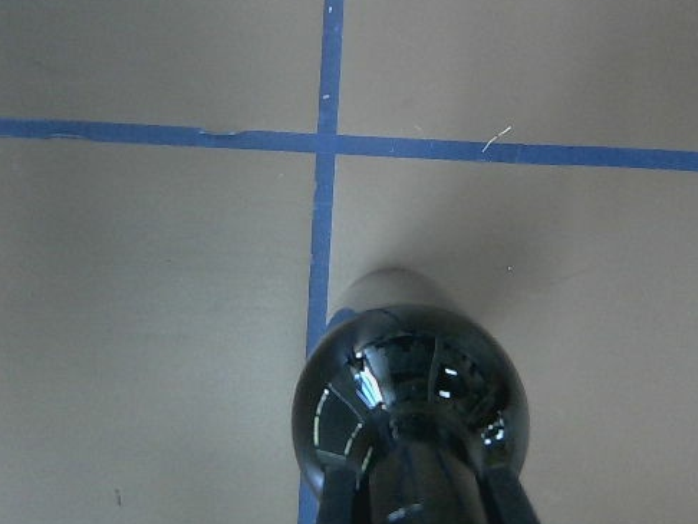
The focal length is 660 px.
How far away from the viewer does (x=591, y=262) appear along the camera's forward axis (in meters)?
0.341

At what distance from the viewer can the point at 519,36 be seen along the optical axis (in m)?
0.332

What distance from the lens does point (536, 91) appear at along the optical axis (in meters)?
0.334

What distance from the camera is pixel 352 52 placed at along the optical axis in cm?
33.7

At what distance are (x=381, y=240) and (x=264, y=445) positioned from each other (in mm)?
127

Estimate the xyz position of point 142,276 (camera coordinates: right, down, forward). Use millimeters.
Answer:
(-108, 8, 354)

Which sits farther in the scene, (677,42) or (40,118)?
(40,118)

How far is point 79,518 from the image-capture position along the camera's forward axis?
369 mm

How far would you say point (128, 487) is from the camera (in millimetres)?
365

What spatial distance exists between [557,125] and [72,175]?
9.94 inches

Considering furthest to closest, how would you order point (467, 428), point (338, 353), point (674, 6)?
point (674, 6), point (338, 353), point (467, 428)

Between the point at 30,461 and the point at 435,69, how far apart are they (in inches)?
11.86

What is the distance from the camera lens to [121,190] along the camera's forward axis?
1.150 feet

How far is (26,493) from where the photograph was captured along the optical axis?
0.369m

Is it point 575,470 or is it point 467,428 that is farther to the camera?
point 575,470

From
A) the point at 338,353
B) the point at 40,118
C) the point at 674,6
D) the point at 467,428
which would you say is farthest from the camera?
the point at 40,118

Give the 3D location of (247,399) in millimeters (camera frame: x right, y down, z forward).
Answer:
(-54, 74, 357)

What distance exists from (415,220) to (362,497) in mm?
214

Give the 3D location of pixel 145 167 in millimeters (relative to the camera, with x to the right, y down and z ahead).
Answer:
(-105, -49, 349)

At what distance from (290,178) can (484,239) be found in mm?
105

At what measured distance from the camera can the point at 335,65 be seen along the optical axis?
0.339m

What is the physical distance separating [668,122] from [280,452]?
0.873 feet
